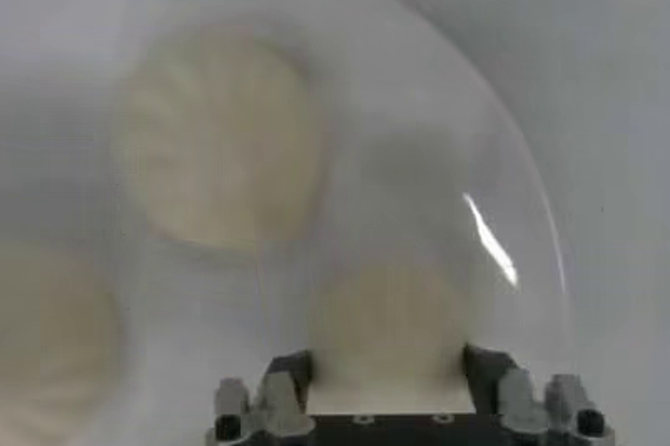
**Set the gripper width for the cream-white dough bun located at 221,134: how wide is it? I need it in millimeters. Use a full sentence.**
The width of the cream-white dough bun located at 221,134 is 83 millimeters.

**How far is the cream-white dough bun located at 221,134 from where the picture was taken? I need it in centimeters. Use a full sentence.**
Looking through the camera, the cream-white dough bun located at 221,134 is about 22.4 centimeters away.

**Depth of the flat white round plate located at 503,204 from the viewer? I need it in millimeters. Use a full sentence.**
Relative to the camera, the flat white round plate located at 503,204 sits at a depth of 252 millimeters.

